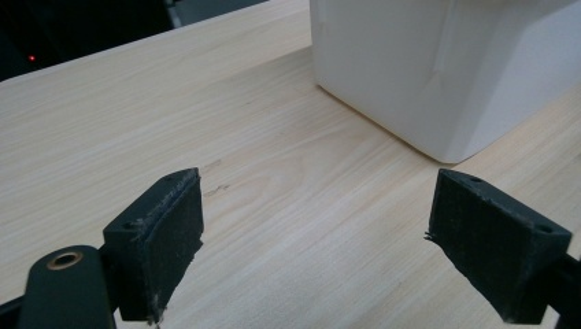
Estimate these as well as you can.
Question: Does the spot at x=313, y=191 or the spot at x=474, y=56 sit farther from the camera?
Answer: spot at x=313, y=191

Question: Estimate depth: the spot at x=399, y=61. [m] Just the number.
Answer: 0.192

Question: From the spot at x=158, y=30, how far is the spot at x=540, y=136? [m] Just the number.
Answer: 1.536

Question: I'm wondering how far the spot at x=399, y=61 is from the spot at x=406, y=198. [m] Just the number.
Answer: 0.089

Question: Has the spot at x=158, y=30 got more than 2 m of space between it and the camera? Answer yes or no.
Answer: no

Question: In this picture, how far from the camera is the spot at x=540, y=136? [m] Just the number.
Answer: 0.221

